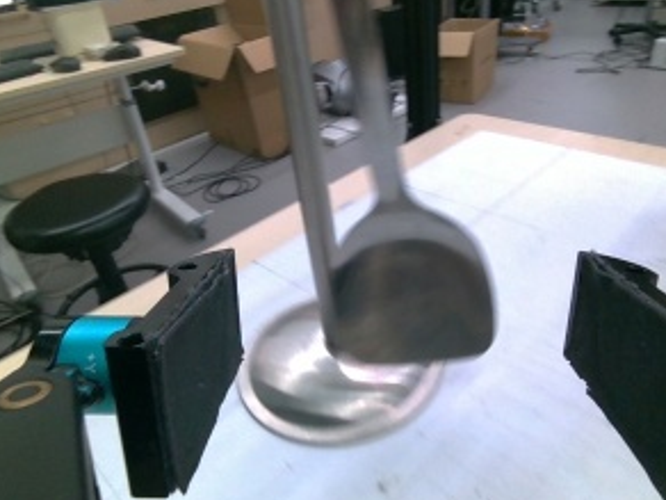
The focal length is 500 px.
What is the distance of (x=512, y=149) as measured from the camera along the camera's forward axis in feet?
2.050

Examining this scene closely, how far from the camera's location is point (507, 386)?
1.045 feet

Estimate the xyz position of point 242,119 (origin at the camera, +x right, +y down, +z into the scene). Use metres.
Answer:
(-0.415, -0.603, 2.329)

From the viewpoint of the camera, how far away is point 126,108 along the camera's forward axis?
184.2 centimetres

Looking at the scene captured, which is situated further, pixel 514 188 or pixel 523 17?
pixel 523 17

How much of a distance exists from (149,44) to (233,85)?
0.628 m

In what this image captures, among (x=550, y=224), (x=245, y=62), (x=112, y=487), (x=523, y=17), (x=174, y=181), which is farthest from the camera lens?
(x=523, y=17)

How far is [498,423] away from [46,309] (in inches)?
65.28

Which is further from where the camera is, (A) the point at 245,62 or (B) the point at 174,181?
(B) the point at 174,181

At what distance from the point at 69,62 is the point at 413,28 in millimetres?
960

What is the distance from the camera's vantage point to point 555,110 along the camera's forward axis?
2456 mm

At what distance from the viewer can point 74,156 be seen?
187.6cm

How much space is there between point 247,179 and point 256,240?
5.793 feet

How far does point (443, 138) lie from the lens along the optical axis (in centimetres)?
71.6

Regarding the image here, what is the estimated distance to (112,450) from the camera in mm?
319

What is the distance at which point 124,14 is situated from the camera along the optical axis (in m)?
2.351

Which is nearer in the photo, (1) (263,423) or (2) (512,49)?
(1) (263,423)

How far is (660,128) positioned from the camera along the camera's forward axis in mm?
2136

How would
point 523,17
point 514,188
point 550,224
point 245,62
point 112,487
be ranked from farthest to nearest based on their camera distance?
point 523,17 → point 245,62 → point 514,188 → point 550,224 → point 112,487

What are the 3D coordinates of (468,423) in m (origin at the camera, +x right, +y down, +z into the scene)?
(0.084, 0.107, 0.300)

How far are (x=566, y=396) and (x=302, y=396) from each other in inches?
6.73

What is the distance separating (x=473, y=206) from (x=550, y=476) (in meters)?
0.306

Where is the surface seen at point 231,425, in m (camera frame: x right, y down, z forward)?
(-0.066, 0.114, 0.323)
